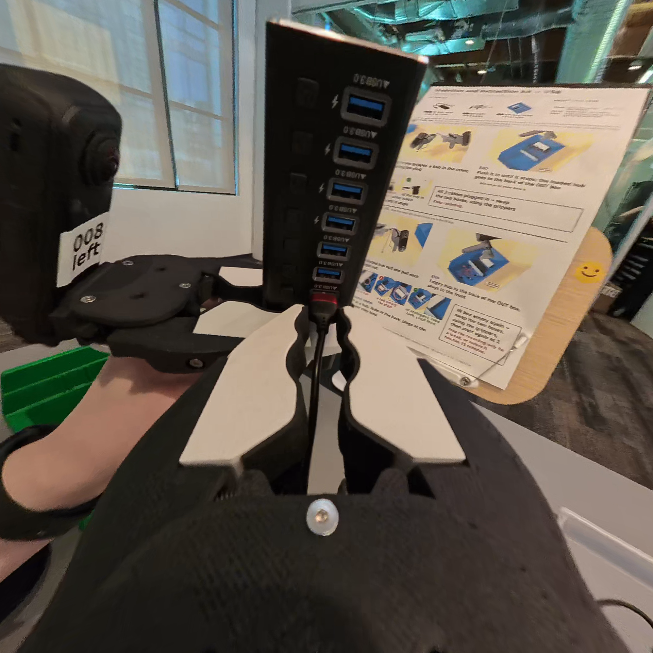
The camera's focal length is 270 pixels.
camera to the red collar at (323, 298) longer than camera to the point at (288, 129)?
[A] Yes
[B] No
[A]
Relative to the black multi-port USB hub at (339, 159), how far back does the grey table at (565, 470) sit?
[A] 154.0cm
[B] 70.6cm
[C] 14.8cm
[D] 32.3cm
[D]
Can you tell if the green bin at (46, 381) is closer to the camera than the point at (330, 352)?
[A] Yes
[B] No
[B]
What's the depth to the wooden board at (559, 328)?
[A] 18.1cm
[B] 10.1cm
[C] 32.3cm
[C]
